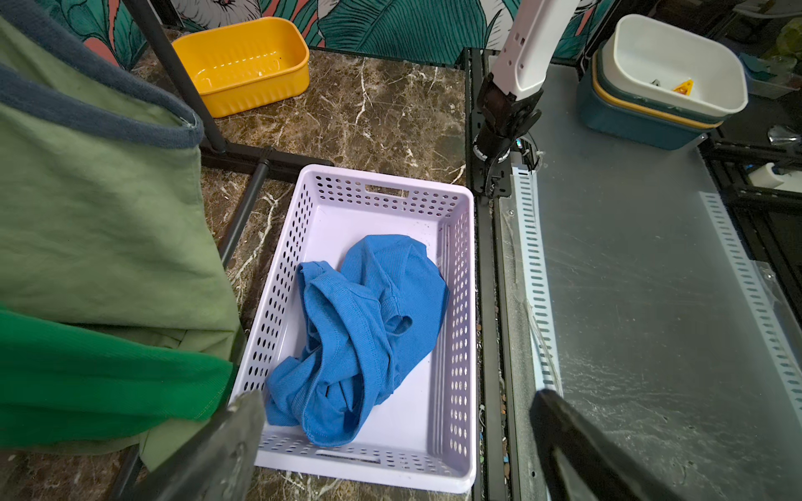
Q: lateral offset of the basket @ (x=460, y=304) from the end effector's fingertips. Answer in inches.
4 in to the right

tcp to the basket @ (x=460, y=304) along the approach axis, how far
Answer in inches.
10 in

